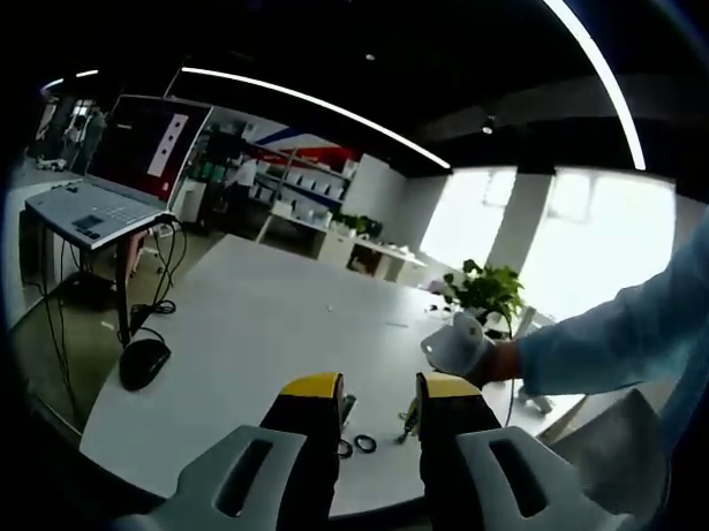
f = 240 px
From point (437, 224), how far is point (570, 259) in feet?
~9.8 ft
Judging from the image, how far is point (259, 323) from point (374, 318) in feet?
~1.4 ft
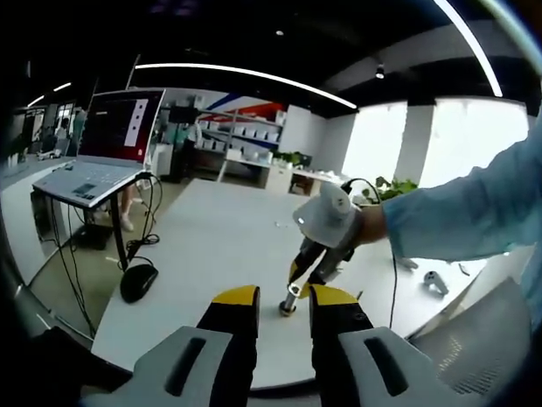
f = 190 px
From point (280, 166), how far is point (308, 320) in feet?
~10.8 ft
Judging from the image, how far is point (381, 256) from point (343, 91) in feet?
~16.3 ft
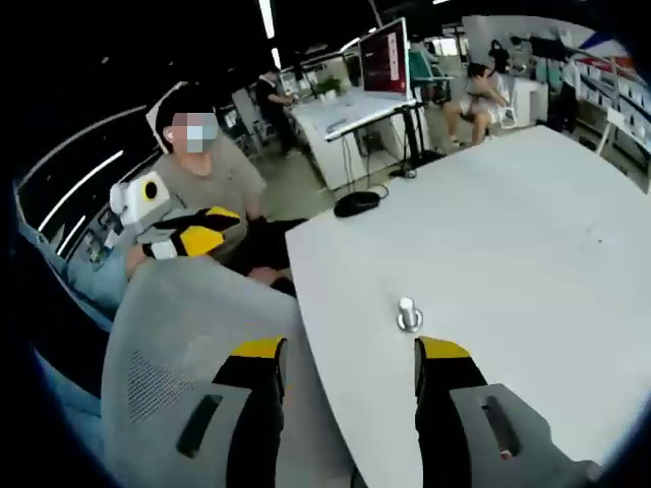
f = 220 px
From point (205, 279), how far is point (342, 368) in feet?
~0.8 ft
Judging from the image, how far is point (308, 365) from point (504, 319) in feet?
~1.0 ft
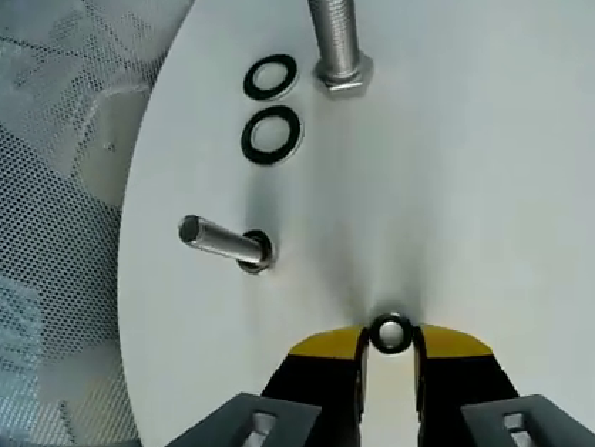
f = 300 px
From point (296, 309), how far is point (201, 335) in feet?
~0.2 ft
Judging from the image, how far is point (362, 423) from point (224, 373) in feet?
~0.2 ft
